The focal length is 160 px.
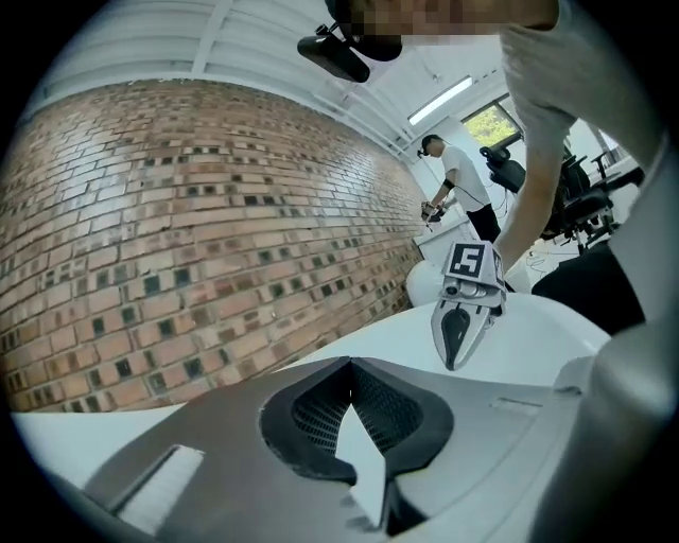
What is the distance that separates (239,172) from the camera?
0.536 metres

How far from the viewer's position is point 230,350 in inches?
14.36

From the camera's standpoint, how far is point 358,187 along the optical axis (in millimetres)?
1078

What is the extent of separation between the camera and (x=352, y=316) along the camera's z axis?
0.666 metres

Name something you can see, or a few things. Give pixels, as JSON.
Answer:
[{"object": "brick wall", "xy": [190, 212]}]

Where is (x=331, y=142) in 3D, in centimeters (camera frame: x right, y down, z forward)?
(-7.7, -106.6, 110.4)

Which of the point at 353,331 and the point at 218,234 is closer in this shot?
the point at 218,234

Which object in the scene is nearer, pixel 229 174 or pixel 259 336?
pixel 259 336

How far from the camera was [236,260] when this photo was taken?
0.451 meters

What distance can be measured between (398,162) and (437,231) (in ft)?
6.006

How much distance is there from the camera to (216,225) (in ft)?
1.433

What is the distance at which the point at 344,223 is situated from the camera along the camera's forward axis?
836 millimetres

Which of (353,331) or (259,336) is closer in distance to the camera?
(259,336)

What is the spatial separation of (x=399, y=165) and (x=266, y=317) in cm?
282.9

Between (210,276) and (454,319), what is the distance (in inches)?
23.31

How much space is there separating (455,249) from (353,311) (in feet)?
1.687

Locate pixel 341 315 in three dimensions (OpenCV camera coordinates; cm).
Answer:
(0.1, 17.6, 63.2)

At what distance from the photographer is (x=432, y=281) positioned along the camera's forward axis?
2.833ft
